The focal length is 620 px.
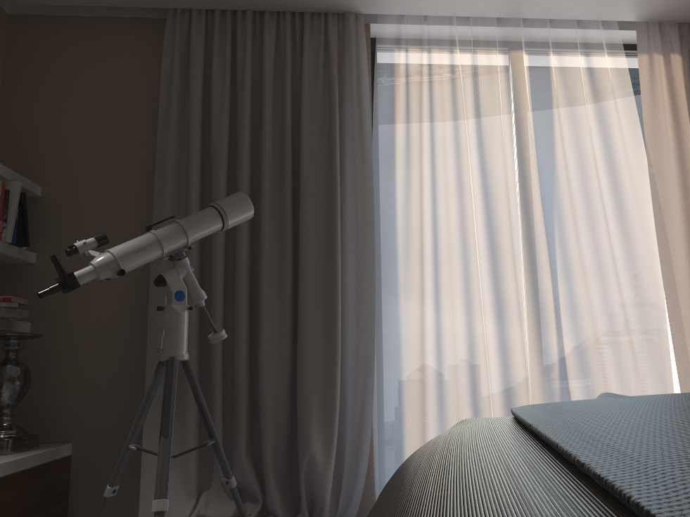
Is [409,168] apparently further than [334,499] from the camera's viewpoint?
Yes

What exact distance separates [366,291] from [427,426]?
71 centimetres

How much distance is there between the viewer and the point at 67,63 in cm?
327

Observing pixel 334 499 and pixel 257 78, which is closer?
pixel 334 499

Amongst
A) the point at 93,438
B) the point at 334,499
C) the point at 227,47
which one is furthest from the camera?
the point at 227,47

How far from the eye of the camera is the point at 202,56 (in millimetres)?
3158

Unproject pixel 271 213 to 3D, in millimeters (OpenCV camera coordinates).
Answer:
(-342, -212, 2981)

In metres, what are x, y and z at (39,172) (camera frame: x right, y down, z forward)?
(-1.47, -0.42, 3.18)

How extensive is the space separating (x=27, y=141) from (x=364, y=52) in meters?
1.71

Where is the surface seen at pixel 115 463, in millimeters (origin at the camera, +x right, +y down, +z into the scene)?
(-1035, 928, 2938)

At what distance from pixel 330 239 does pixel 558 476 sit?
7.88 ft

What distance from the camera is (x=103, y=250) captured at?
311cm

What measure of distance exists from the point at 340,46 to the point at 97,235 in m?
1.63

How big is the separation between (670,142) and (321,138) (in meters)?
1.83

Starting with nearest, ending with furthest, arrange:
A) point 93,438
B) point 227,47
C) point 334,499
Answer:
point 334,499 → point 93,438 → point 227,47

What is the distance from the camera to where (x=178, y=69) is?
3.16 metres

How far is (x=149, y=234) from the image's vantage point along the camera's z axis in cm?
229

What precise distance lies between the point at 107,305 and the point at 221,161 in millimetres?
868

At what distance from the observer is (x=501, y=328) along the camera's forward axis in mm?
2958

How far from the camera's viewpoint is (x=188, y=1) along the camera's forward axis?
316 centimetres

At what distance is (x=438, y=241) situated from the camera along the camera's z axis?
302 cm

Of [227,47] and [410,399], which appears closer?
[410,399]

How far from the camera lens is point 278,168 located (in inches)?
121
